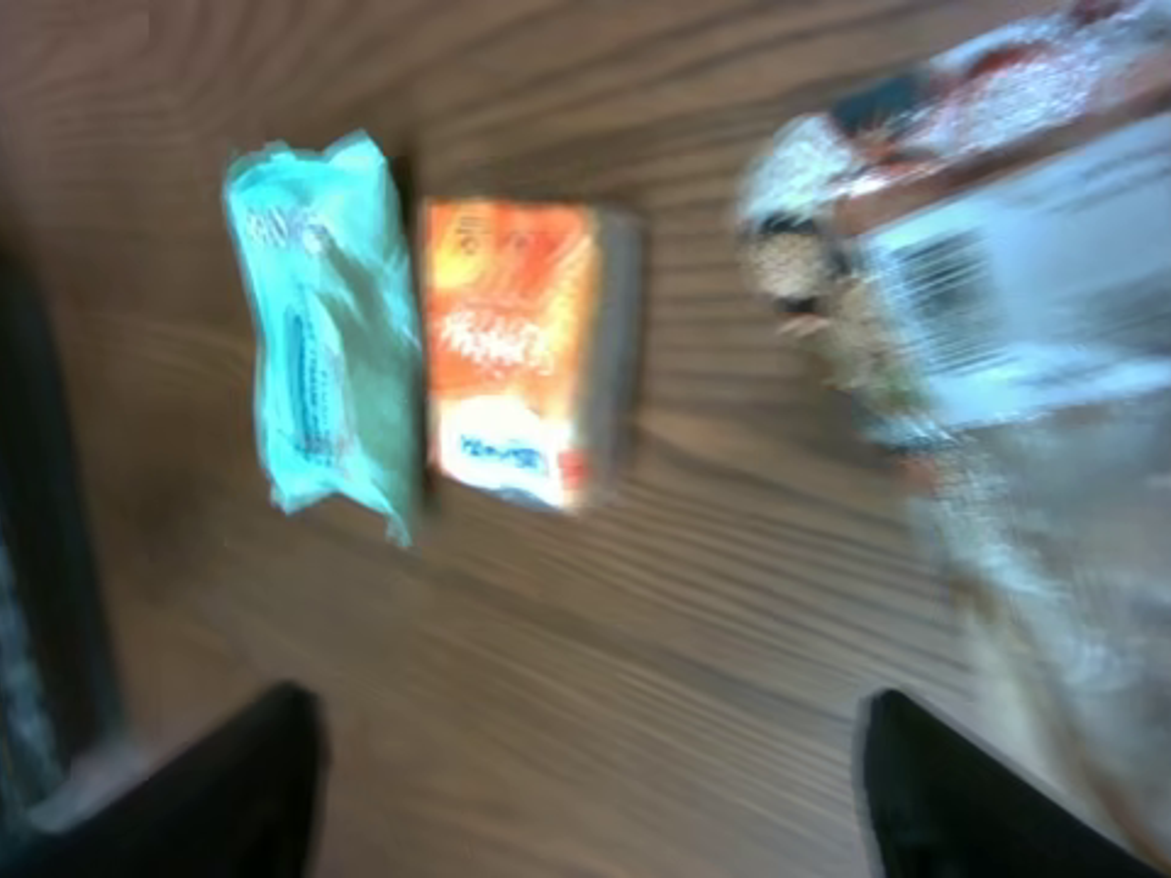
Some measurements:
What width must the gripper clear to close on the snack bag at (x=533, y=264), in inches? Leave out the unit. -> 2.0
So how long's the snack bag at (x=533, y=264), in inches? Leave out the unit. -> 2.9
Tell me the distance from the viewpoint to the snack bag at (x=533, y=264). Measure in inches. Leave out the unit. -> 7.3
